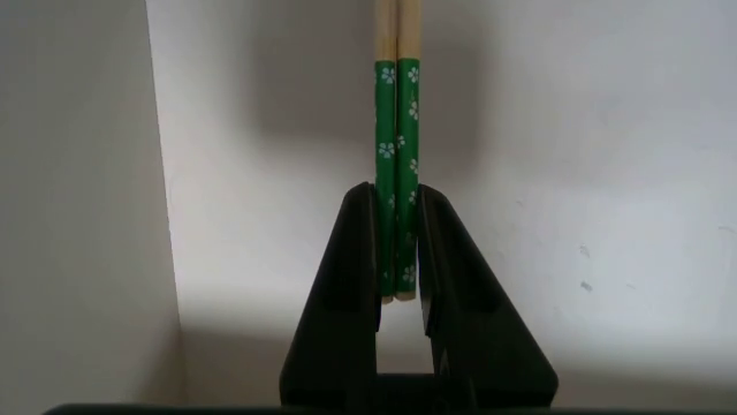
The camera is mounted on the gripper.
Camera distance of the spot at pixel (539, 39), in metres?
~0.155 m
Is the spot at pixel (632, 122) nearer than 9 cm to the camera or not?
no
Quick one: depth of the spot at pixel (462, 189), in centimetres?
~17.1 cm
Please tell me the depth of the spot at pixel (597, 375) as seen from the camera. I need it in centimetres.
~19.3 cm
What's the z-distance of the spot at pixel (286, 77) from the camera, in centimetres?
~15.9 cm
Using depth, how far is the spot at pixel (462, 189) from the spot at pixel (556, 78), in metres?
~0.061 m
